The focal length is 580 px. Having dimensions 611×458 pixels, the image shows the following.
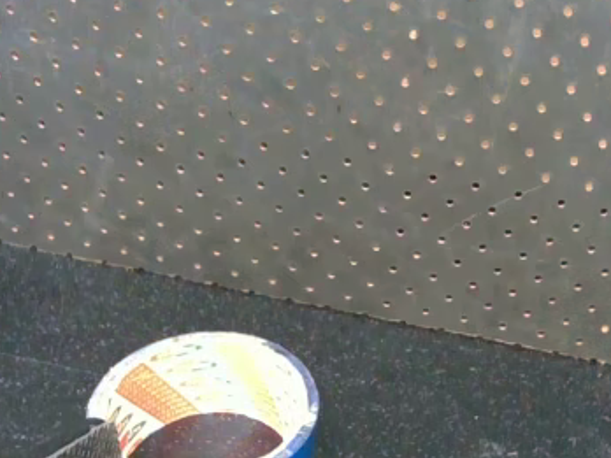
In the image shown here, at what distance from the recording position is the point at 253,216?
0.374m

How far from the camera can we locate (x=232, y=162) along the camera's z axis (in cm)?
36.4

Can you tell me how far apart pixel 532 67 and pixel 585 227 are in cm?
9.9

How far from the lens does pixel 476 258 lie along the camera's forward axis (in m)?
0.346

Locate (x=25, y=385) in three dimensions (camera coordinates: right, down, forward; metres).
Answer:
(-0.141, 0.081, 0.315)

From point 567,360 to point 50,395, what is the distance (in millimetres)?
303

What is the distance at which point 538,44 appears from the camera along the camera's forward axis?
293 mm

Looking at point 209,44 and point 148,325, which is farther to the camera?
point 148,325

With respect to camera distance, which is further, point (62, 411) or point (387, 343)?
point (387, 343)

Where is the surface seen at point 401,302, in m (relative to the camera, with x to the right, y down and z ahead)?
(0.064, 0.048, 0.371)

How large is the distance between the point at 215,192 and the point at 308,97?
0.087 meters

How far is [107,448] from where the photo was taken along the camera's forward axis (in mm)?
97

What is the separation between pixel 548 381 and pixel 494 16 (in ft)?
0.711

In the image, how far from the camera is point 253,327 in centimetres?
36.6

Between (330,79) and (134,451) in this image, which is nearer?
(134,451)

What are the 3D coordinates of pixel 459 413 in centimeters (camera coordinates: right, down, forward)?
(8.6, 10.3, 30.9)

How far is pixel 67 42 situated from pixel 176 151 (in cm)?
8.5

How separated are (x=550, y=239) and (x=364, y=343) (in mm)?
131

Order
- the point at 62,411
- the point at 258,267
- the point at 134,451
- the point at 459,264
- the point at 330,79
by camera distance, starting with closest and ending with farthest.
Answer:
the point at 134,451, the point at 62,411, the point at 330,79, the point at 459,264, the point at 258,267

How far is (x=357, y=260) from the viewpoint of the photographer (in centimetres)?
36.7

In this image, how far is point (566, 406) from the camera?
31.8 cm

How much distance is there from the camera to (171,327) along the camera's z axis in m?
0.362

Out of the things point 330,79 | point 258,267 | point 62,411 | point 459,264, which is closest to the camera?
point 62,411
